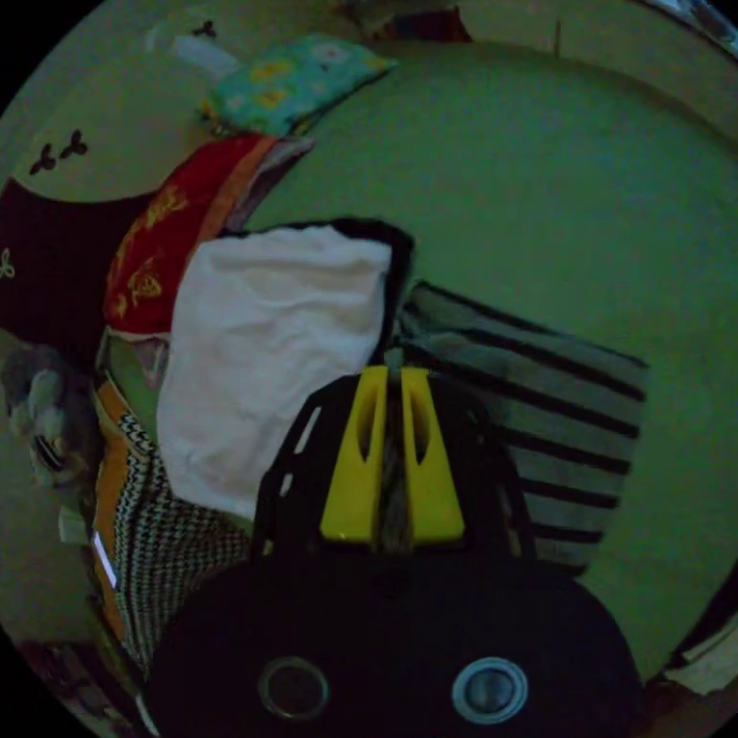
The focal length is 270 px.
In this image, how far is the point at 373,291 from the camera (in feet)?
1.03

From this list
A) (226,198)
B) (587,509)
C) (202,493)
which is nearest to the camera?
(587,509)

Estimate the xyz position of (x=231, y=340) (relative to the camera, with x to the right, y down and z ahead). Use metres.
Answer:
(-0.192, -0.041, 0.351)

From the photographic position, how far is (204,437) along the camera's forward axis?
355 mm

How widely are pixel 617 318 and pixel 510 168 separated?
0.33 metres

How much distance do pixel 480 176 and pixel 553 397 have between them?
1.300 feet

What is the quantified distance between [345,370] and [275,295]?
0.14 metres

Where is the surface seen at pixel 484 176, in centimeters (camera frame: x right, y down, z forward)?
(19.4, -34.7, 38.1)

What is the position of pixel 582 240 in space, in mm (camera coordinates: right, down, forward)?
(318, -204, 301)

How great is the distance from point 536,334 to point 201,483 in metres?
0.52

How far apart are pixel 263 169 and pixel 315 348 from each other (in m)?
0.51

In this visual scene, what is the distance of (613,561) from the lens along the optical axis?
0.651 feet

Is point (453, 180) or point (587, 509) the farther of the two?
point (453, 180)

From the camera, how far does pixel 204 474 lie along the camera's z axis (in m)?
0.35

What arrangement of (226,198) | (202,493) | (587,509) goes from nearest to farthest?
(587,509), (202,493), (226,198)

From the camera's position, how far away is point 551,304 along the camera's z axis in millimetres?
292

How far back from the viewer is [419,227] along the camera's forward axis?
0.39 meters

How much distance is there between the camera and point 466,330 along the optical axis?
309 millimetres

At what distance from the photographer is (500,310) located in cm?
30.8

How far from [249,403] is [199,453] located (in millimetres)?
128

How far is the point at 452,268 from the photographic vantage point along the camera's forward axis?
345 mm

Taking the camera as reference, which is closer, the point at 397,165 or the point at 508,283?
the point at 508,283
